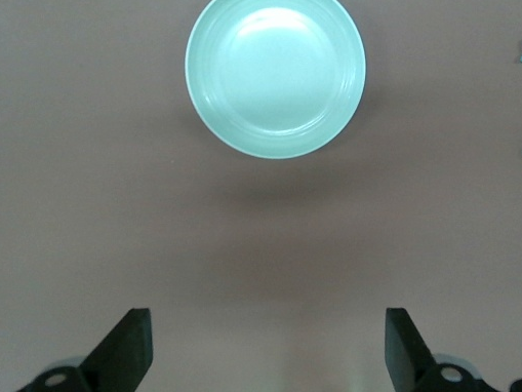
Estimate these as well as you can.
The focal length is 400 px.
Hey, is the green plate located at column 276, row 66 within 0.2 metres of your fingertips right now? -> No.
